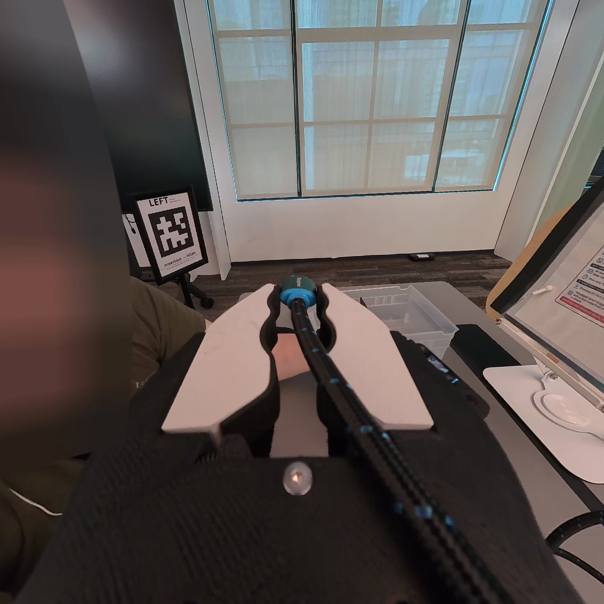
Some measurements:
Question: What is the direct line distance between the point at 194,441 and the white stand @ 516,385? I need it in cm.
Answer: 65.6cm

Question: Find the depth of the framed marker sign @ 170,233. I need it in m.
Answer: 0.909m

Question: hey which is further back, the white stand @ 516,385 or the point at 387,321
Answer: the point at 387,321

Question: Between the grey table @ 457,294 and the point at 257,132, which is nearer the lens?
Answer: the grey table @ 457,294

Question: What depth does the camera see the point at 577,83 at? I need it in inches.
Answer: 87.9in

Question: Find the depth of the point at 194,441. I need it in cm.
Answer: 6.0cm

